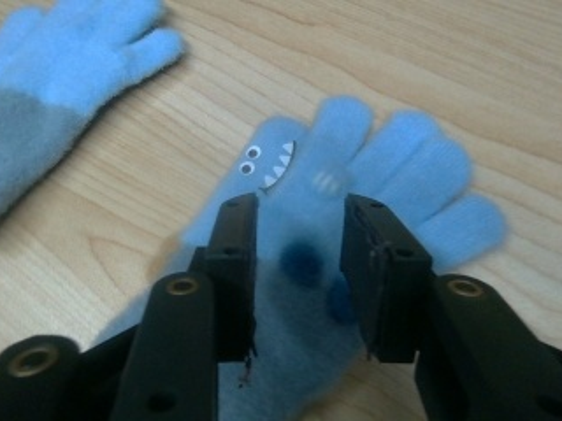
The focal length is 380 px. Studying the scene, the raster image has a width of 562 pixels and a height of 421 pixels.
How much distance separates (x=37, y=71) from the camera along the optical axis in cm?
15.4

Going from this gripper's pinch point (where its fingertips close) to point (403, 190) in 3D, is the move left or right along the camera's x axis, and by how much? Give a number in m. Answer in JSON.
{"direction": "right", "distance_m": 0.038}

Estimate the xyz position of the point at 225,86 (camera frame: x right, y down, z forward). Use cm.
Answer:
(-2.3, -5.2, 16.0)

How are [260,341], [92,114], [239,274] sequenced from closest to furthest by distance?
1. [239,274]
2. [260,341]
3. [92,114]

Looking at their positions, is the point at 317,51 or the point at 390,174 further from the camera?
the point at 317,51

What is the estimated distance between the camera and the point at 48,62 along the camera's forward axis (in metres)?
0.156

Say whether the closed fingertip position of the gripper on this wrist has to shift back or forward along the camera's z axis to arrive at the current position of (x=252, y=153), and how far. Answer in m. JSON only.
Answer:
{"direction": "forward", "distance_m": 0.031}

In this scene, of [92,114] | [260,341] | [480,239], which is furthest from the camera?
[92,114]

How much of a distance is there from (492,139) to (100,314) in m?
0.155

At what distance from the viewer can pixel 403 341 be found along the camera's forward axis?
0.077 meters

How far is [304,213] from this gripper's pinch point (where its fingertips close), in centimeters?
1.0

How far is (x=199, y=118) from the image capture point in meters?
0.155

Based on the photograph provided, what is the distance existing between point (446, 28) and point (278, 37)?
0.072 m

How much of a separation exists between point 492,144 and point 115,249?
0.474 feet

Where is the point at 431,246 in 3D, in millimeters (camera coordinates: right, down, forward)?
(43, 10, 111)

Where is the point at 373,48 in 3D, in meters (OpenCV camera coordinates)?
(0.039, -0.069, 0.164)

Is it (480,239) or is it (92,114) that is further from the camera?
(92,114)

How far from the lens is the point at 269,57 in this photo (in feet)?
0.541

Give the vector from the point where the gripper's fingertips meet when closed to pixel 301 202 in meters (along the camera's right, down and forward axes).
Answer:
(0.003, -0.009, 0.009)

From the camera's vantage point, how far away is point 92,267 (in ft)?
0.439

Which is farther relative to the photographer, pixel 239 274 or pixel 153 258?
pixel 153 258

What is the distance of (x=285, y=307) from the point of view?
104 mm

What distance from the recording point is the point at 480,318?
63 mm

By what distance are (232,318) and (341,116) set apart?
0.326 ft

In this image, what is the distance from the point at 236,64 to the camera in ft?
0.539

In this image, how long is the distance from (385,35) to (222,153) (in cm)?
8.8

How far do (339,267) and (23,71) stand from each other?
5.97 inches
